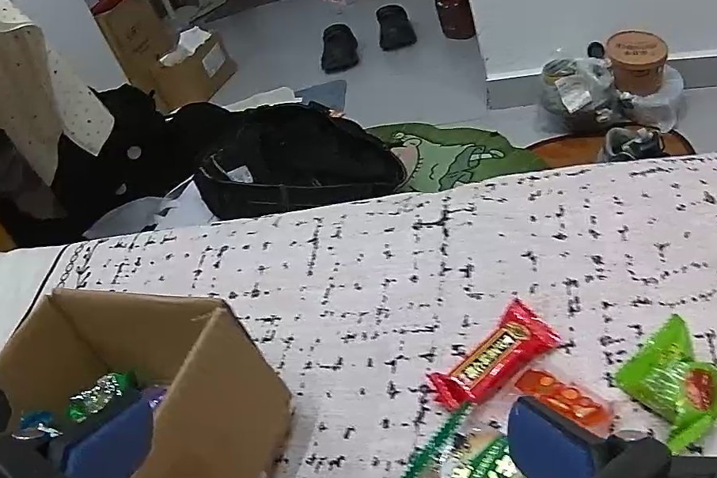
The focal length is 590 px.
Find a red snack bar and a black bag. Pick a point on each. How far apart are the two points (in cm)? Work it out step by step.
Red snack bar: at (525, 335), depth ≈ 30.7 cm
Black bag: at (305, 159), depth ≈ 113.7 cm
Difference across the image ≈ 27.8 cm
Depth difference = 113.7 - 30.7 = 83.0 cm
Total distance = sqrt(difference across the image^2 + depth difference^2) = sqrt(27.8^2 + 83.0^2) = 87.5 cm
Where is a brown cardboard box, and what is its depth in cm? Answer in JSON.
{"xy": [221, 423], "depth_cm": 27.4}
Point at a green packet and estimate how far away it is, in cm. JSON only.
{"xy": [678, 388], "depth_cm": 22.8}
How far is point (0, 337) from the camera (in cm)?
52.5
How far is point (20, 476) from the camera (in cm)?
7.3
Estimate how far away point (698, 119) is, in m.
1.08
